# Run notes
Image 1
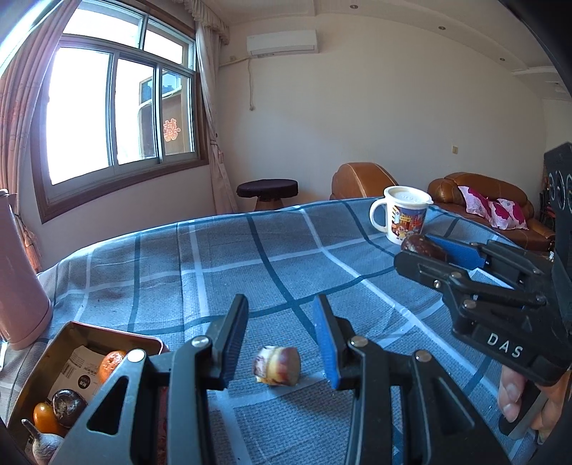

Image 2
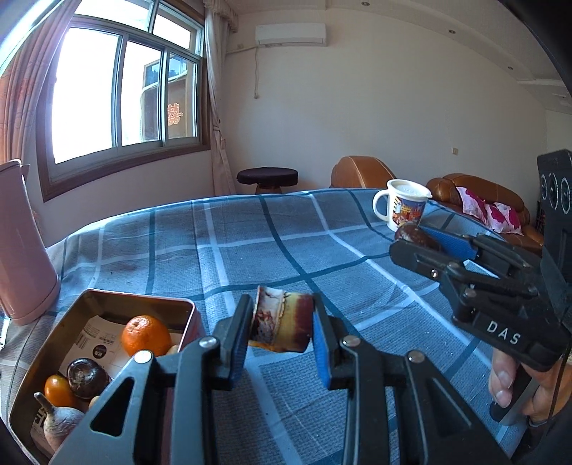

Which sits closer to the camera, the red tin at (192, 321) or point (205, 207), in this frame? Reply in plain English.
It's the red tin at (192, 321).
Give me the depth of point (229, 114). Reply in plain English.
It's about 2.2 m away.
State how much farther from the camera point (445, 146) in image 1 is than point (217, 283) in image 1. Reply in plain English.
Something like 1.6 m.
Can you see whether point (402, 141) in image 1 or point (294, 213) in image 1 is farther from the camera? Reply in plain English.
I think point (402, 141) in image 1.
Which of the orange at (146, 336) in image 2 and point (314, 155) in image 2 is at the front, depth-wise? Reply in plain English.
I'd say the orange at (146, 336) in image 2.
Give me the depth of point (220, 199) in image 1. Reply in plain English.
Roughly 2.3 m.
